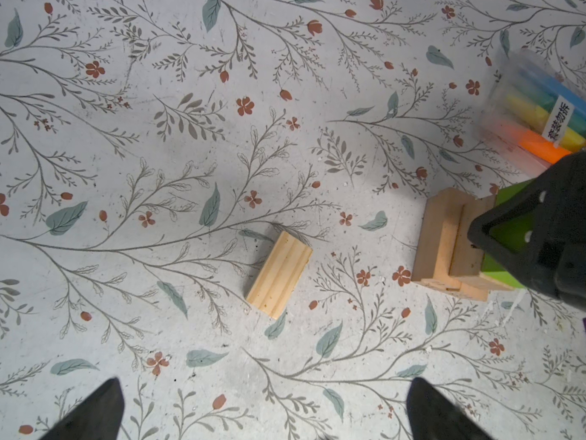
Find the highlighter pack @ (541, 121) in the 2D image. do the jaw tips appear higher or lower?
lower
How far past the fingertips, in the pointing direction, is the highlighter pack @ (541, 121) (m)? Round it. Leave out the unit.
0.23
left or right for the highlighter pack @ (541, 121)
right
